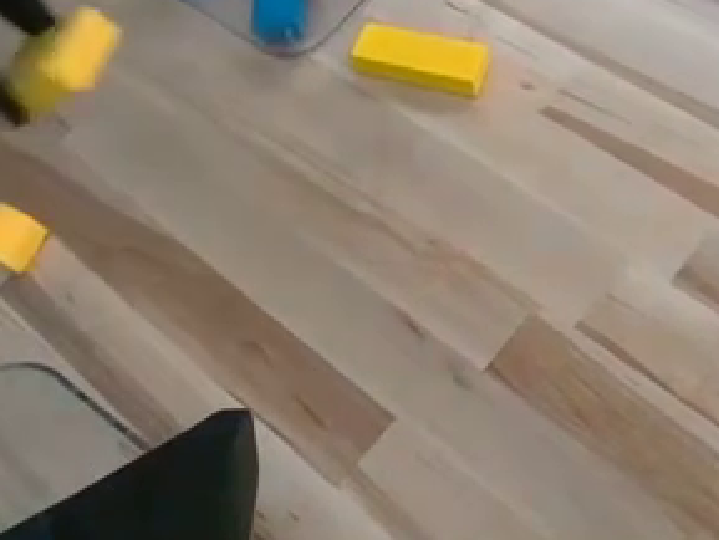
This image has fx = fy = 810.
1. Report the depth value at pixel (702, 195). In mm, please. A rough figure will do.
I'd say 401 millimetres.
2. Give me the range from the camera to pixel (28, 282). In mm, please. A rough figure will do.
It's 476 millimetres away.
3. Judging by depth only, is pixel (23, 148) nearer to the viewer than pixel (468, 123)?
No
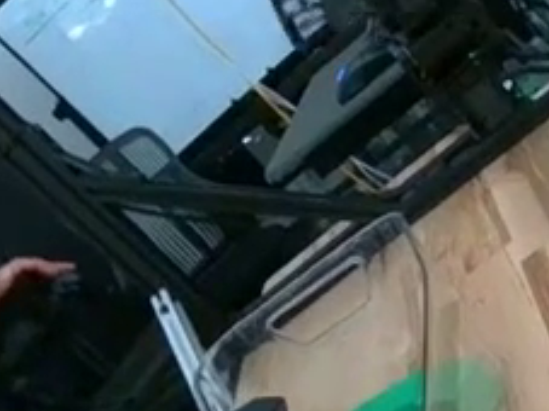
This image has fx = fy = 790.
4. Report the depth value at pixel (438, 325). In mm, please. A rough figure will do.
I'd say 553 millimetres.
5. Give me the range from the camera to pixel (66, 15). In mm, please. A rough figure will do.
It's 3444 millimetres away.
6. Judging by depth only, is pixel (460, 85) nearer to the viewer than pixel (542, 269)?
No
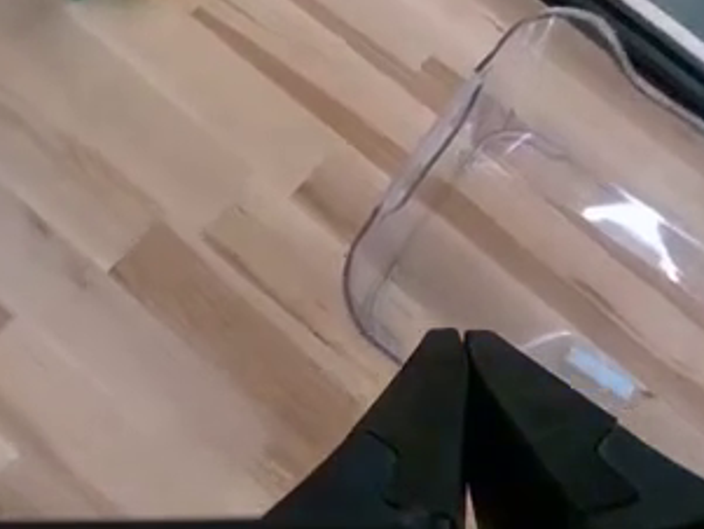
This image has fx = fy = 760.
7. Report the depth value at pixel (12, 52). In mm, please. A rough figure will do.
I'd say 418 millimetres.
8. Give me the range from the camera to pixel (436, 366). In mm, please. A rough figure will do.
It's 92 millimetres away.
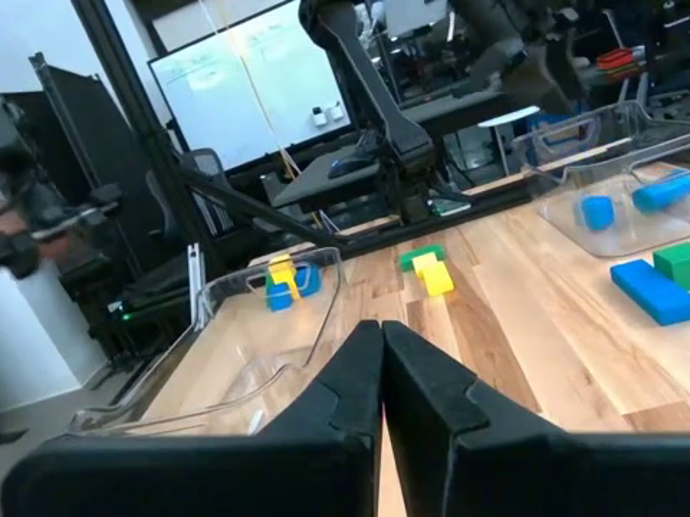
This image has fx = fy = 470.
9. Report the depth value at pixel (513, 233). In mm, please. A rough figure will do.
I'd say 638 millimetres.
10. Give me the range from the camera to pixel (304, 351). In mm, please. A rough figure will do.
It's 537 millimetres away.
